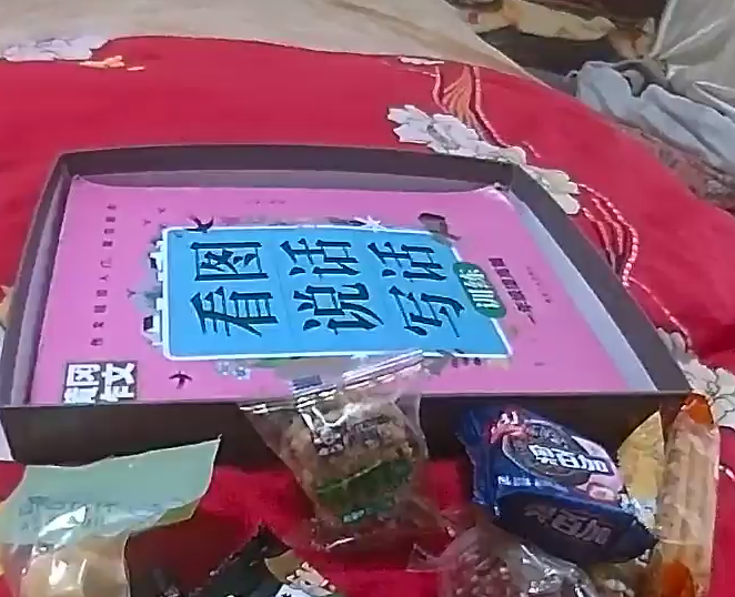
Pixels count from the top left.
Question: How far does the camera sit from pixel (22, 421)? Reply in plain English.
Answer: Pixel (22, 421) lies at roughly 221 mm from the camera.

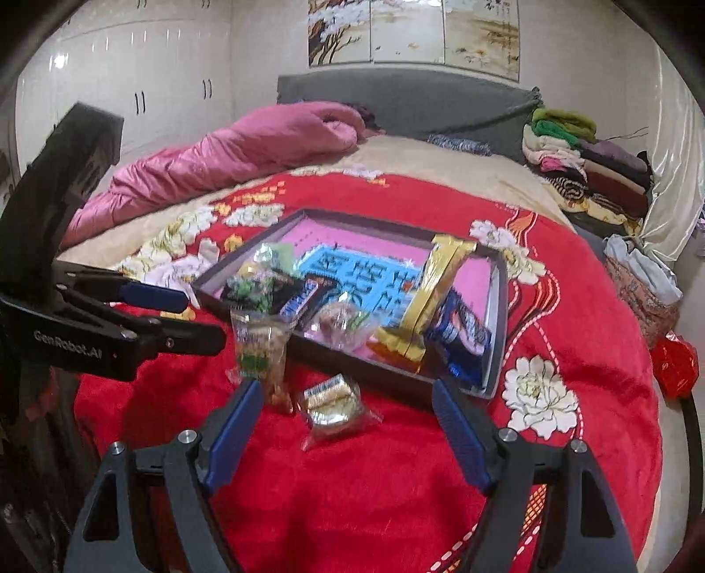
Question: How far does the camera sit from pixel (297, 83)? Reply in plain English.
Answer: Pixel (297, 83) lies at roughly 1745 mm from the camera.

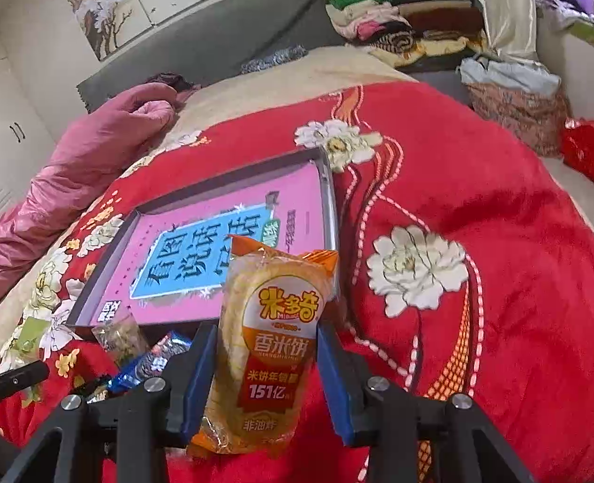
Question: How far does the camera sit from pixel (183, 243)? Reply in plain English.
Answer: Pixel (183, 243) lies at roughly 331 mm from the camera.

